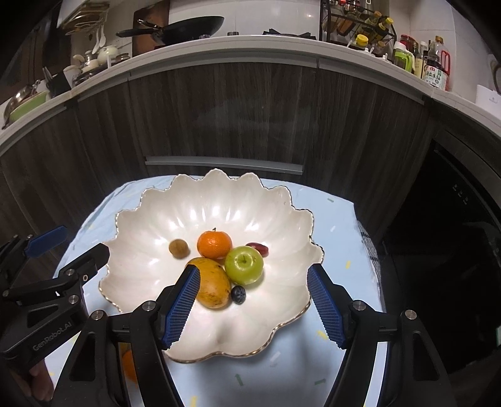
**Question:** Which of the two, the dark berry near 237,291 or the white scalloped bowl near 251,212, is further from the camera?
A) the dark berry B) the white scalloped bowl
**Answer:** B) the white scalloped bowl

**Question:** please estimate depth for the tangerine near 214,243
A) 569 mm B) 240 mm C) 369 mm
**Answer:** B) 240 mm

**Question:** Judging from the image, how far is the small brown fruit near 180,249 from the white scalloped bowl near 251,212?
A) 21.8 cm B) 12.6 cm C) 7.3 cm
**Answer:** B) 12.6 cm

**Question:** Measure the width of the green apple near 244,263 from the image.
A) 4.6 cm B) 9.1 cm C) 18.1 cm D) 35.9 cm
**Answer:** A) 4.6 cm

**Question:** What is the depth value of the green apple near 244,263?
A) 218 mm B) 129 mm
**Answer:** A) 218 mm

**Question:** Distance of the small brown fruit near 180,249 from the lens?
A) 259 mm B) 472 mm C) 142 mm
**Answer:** A) 259 mm

